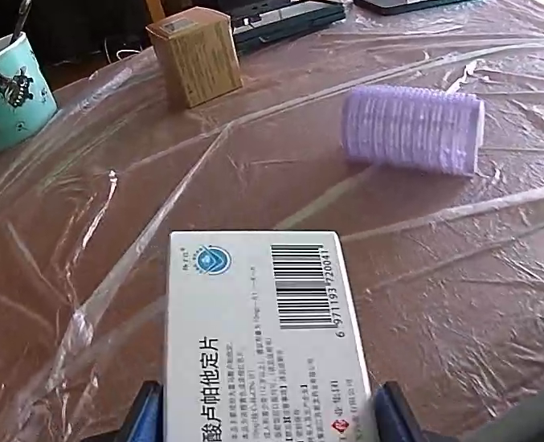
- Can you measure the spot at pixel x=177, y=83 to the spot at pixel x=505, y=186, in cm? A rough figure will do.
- 23 centimeters
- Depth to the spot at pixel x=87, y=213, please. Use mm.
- 273 millimeters
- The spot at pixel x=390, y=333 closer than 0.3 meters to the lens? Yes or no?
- yes
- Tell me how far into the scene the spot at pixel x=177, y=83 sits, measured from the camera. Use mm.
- 345 millimeters
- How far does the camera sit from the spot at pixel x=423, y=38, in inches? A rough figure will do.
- 15 inches
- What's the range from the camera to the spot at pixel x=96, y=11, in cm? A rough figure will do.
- 127 centimeters
